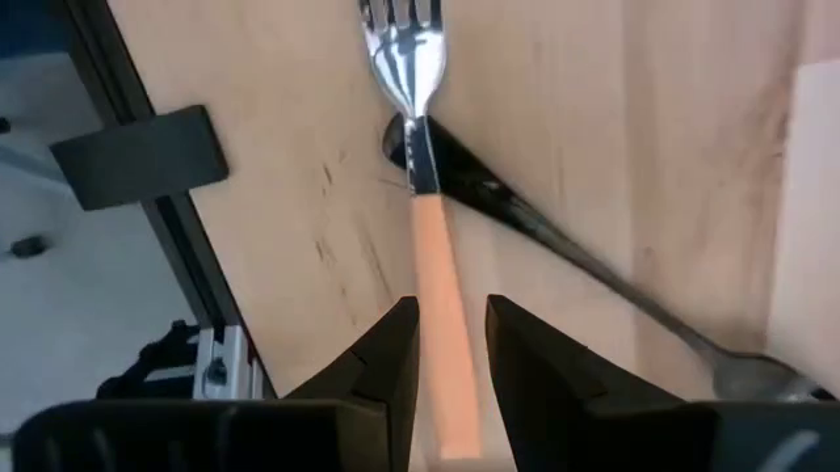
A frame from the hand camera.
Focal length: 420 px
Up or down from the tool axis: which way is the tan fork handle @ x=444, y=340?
down
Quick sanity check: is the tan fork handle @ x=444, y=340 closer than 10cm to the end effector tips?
yes
